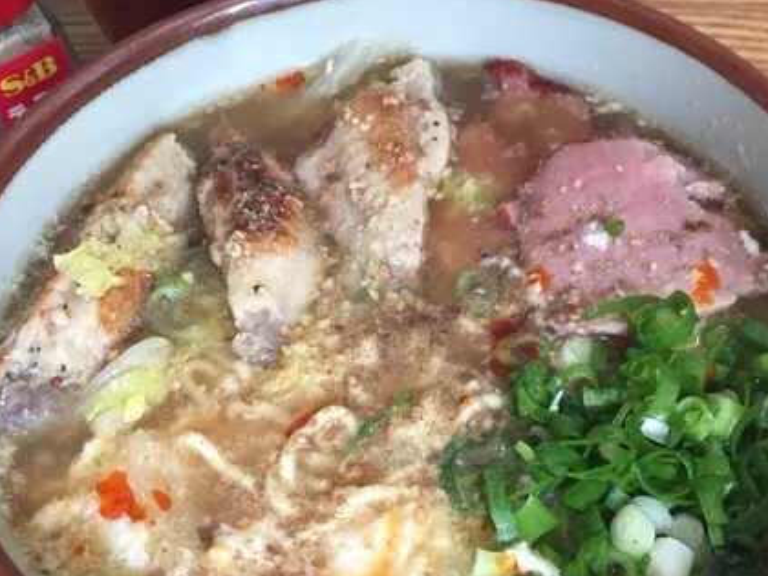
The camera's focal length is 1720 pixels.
Quick one: depth of the grilled chicken piece located at (97,320)?
a) 17.6 cm b) 35.2 cm c) 8.8 cm d) 4.4 cm
b
